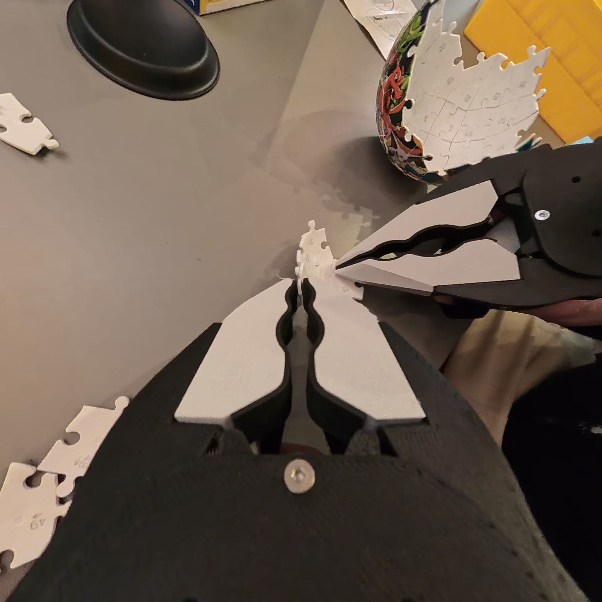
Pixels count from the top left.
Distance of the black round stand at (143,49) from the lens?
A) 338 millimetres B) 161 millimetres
B
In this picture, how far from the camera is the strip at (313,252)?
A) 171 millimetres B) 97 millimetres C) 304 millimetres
A
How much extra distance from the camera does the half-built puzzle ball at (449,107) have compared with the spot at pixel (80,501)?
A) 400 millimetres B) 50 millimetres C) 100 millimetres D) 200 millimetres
D
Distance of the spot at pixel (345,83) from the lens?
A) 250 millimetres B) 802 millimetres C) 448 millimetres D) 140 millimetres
A
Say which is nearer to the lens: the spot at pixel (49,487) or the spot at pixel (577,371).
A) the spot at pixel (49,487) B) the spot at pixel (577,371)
A
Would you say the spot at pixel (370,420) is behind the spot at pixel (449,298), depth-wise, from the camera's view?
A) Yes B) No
B
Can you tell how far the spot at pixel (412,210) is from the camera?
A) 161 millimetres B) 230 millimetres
A
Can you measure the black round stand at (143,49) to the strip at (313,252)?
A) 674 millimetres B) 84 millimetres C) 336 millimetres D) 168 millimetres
D
